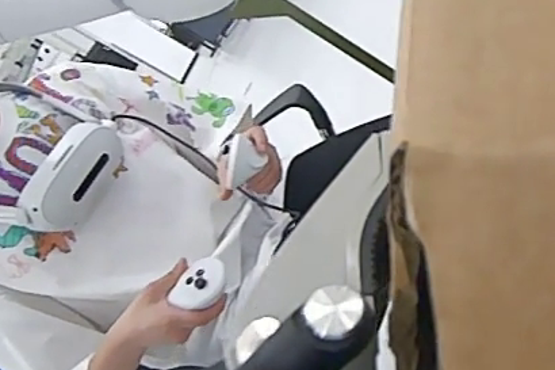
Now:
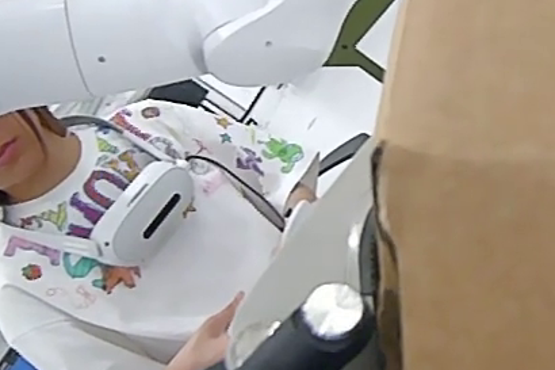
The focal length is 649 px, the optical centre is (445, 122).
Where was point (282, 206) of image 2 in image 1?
[217, 158]
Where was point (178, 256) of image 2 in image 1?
[112, 217]
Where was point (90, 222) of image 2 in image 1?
[15, 190]
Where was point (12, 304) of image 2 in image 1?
out of view
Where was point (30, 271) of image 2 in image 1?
out of view
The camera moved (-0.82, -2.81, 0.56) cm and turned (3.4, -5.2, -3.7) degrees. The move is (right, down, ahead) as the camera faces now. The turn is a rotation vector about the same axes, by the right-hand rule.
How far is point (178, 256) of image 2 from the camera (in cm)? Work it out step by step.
In image 1: (112, 217)
Lens distortion: too large to triangulate
Depth ≈ 84.6 cm
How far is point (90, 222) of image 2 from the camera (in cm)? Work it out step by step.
In image 1: (15, 190)
Lens distortion: too large to triangulate
Depth ≈ 80.8 cm
